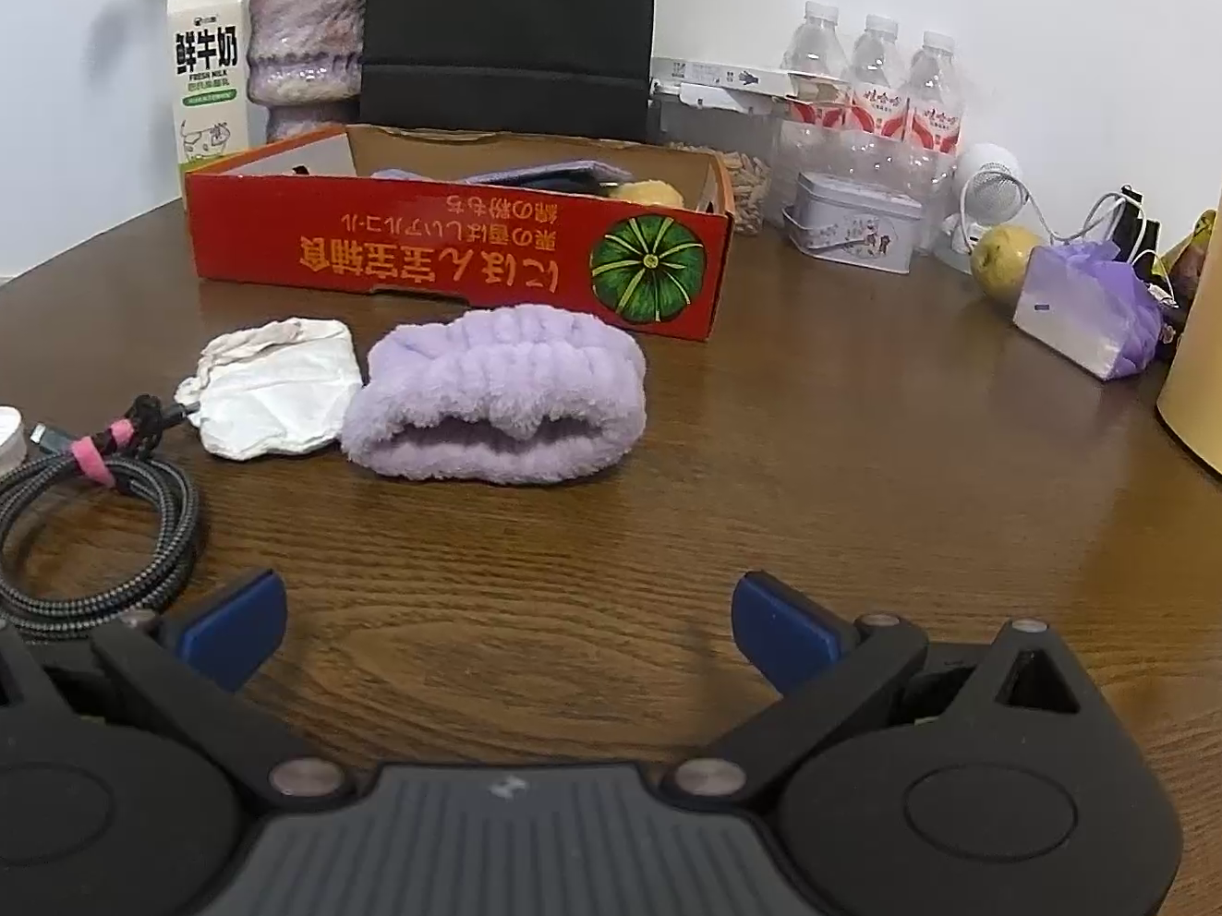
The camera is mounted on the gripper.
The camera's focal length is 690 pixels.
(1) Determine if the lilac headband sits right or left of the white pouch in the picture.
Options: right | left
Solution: right
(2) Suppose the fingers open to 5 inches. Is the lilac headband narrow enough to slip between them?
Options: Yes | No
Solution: Yes
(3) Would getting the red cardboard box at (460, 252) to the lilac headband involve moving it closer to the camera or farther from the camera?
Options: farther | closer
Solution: closer
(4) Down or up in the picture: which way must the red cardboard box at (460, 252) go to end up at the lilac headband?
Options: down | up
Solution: down
